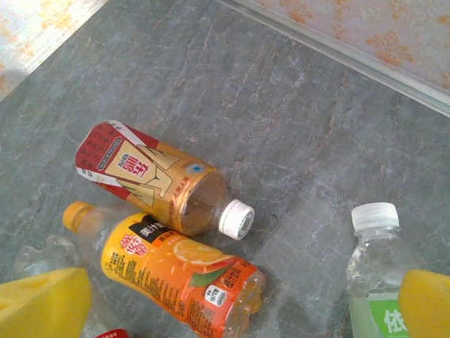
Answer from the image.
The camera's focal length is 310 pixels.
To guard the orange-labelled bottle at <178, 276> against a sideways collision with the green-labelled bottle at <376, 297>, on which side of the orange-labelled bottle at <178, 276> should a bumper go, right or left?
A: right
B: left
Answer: A: right
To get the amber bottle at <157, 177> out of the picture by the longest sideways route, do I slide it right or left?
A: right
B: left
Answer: A: right
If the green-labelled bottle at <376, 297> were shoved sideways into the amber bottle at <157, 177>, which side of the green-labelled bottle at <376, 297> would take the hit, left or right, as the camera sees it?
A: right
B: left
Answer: B: left
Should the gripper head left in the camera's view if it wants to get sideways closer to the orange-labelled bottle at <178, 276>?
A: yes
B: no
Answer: A: yes
